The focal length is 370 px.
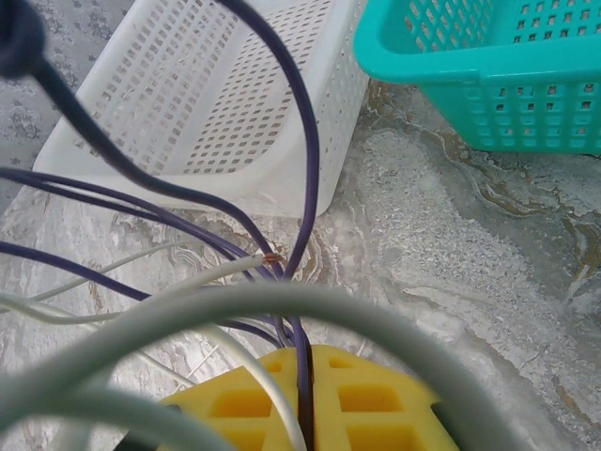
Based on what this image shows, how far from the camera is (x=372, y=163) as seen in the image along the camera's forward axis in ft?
0.881

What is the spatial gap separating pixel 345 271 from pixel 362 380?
0.169 metres

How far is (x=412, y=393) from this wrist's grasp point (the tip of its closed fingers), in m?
0.033

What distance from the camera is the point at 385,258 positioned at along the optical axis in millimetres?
231

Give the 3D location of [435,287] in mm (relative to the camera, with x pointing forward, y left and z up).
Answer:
(208, -76, -35)

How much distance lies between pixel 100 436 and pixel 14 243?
0.355 m

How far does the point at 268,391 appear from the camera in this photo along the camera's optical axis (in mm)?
68

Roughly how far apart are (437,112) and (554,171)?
89 mm

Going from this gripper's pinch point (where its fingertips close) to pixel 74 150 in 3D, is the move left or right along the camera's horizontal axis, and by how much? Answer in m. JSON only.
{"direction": "left", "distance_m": 0.197}

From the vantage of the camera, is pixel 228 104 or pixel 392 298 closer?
pixel 392 298

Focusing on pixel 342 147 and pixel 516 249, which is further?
pixel 342 147

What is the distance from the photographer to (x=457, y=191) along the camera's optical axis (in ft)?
0.747

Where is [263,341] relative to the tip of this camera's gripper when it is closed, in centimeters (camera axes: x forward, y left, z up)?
(15.3, 2.7, -4.2)

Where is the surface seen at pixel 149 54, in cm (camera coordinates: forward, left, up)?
(36.1, 15.1, 17.0)

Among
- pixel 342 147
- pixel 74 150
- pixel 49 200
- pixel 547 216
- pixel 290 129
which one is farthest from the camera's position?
pixel 49 200

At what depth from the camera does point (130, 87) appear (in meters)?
0.347

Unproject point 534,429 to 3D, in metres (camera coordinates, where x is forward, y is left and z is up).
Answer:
(0.160, -0.103, -0.090)

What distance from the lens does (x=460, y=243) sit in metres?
0.212

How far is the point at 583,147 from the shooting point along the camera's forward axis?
0.620ft

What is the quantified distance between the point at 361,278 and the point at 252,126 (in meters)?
0.192

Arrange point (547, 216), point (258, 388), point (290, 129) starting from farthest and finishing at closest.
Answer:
point (547, 216), point (290, 129), point (258, 388)

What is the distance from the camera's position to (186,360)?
0.269 metres

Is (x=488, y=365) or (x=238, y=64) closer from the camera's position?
(x=488, y=365)

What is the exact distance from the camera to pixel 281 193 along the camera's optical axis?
0.641 feet

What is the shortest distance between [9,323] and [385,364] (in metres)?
0.433

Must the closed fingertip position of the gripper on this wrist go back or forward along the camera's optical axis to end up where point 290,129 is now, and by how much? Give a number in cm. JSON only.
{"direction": "forward", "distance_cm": 7.0}
